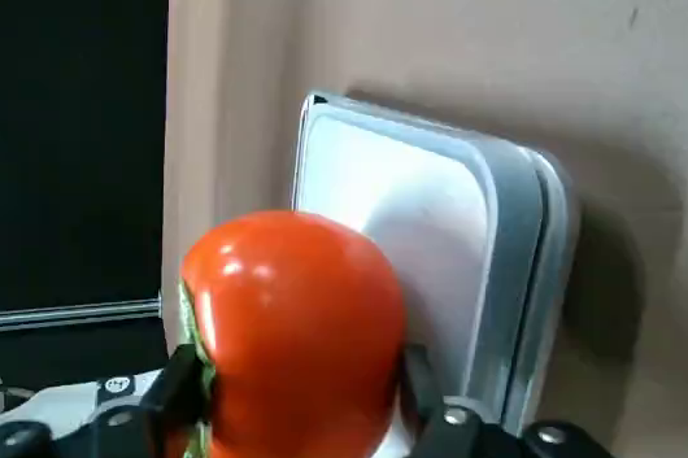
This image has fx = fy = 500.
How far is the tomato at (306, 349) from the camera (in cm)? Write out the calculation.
Real size ≈ 5.4 cm
Edges: (210, 364), (402, 335)
Apparent size = √((402 − 210)² + (364 − 335)²) = 194 px
Depth = focal length × real size ÷ apparent size = 500 × 5.4 ÷ 194 = 13.9 cm
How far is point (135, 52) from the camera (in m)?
1.231
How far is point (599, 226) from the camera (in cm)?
14.2
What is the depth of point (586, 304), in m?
0.146
